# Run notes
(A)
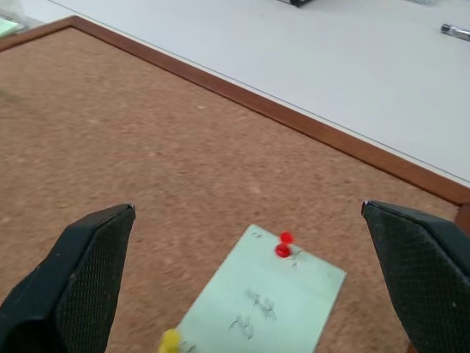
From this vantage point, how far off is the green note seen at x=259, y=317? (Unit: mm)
139 mm
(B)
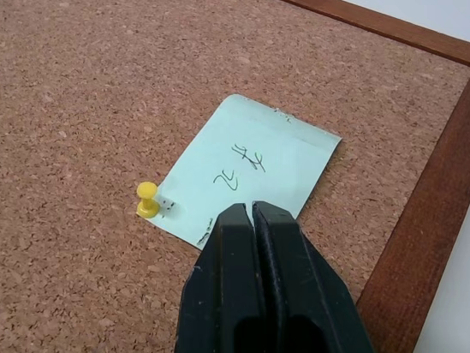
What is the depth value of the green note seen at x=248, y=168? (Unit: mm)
130 mm
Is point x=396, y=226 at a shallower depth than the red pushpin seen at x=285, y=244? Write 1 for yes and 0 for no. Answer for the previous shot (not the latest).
1
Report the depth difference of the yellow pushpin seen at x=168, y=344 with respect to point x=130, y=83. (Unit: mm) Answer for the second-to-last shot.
-138 mm
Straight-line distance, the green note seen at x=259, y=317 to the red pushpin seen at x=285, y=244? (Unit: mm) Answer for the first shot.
38 mm
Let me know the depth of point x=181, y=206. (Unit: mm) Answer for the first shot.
176 mm
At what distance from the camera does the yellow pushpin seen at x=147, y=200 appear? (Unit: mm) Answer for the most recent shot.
111 mm
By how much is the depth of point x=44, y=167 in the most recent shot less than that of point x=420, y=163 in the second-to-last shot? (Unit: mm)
104 mm
